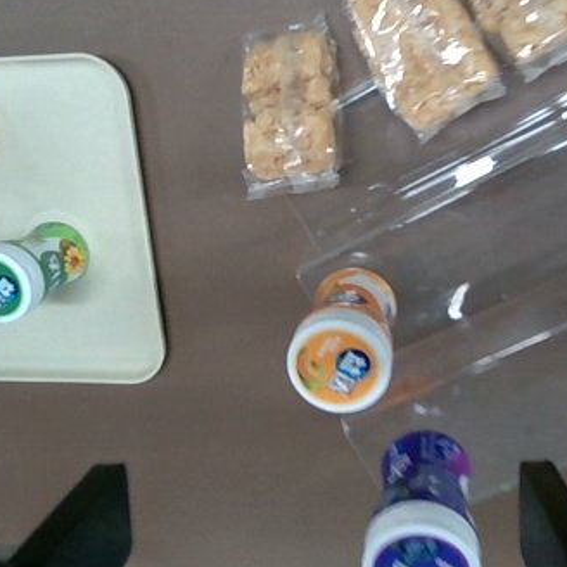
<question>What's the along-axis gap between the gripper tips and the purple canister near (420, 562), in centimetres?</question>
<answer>13.6</answer>
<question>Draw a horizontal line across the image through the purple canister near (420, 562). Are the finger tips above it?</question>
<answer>yes</answer>
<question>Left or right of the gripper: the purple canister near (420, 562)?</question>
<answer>right</answer>
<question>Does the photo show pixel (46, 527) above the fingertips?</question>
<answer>no</answer>
